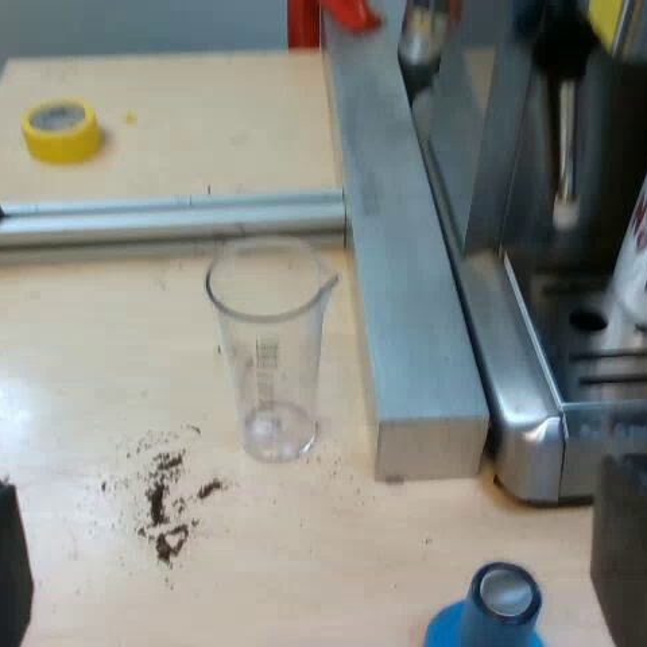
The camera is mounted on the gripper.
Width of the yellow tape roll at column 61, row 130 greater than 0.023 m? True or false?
true
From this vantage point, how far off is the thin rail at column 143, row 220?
0.531 m
